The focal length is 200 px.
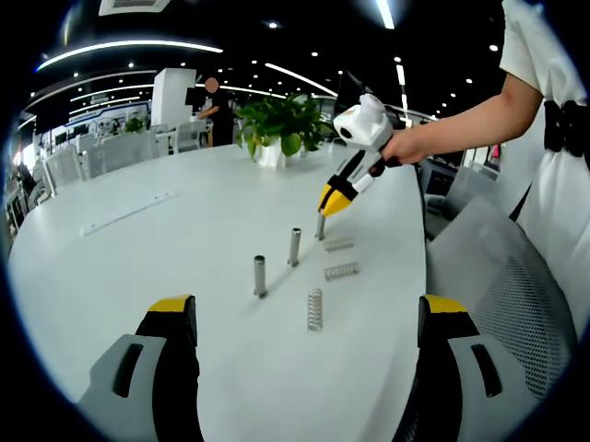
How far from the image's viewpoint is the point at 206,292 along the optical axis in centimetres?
20.6

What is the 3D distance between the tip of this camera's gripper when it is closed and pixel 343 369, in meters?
0.10

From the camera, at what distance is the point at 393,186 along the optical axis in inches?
29.50

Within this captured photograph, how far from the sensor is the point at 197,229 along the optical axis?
318 millimetres

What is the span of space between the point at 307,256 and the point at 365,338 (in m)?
0.15

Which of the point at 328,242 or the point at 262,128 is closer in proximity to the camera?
the point at 328,242

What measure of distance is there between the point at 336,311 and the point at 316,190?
40.6 cm

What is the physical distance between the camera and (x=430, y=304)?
0.259ft

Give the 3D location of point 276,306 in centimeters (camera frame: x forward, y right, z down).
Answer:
(20.8, -3.1, 10.6)

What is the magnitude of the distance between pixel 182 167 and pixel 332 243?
68.3cm

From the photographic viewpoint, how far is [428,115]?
4.82m

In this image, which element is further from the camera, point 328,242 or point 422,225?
point 422,225

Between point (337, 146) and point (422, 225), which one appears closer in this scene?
point (422, 225)

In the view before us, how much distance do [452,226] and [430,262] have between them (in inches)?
3.44

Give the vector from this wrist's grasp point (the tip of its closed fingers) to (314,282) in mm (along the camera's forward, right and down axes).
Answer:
(134, 13, 31)

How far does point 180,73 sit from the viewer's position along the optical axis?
12.313 feet

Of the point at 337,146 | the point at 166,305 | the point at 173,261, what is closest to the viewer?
the point at 166,305

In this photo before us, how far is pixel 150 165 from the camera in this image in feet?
2.23

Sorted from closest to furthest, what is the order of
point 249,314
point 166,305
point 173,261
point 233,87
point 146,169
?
point 166,305
point 249,314
point 173,261
point 146,169
point 233,87

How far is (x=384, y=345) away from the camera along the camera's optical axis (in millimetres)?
166

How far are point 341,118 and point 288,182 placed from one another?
1.147 feet

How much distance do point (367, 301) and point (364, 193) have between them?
1.427ft

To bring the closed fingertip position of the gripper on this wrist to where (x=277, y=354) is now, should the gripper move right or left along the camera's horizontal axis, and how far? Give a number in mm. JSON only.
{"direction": "left", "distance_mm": 28}

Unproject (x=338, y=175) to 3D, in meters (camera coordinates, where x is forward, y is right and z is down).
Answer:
(0.322, 0.062, -0.068)

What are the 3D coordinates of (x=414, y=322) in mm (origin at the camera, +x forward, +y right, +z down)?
(191, 143, 138)

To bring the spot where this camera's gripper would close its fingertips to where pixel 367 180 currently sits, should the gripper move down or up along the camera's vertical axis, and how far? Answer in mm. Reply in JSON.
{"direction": "up", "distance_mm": 110}

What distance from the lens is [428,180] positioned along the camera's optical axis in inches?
89.02
